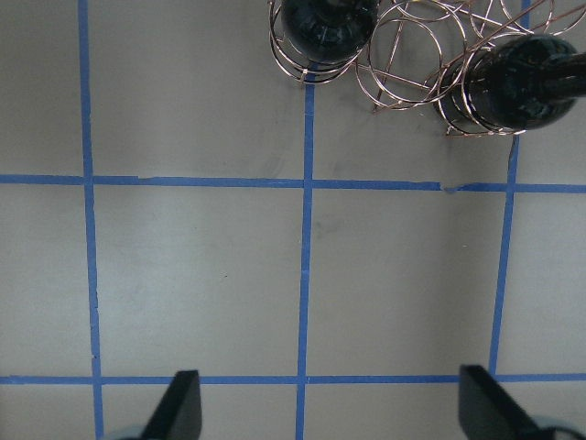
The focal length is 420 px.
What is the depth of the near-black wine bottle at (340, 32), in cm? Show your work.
True size ≈ 6.4 cm
Edge pixels: (285, 32), (373, 32)
Apparent size = 373 - 285 = 88 px
Distance = focal length * true size / apparent size = 420 * 6.4 / 88 = 30.5 cm
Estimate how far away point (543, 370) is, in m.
0.531
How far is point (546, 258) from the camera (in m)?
0.508
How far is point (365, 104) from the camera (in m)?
0.470
